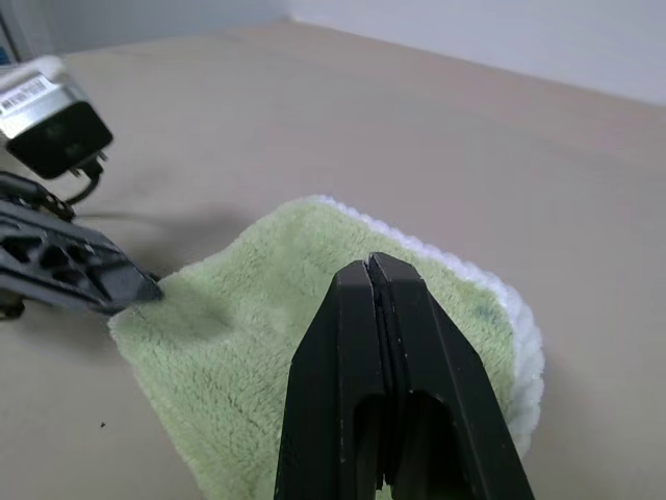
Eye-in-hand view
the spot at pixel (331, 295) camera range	3 inches
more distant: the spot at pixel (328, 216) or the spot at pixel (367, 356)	the spot at pixel (328, 216)
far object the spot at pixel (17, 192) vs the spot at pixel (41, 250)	the spot at pixel (17, 192)
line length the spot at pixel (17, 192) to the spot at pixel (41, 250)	2 inches
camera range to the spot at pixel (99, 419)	6 inches
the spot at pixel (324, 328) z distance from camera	3 inches
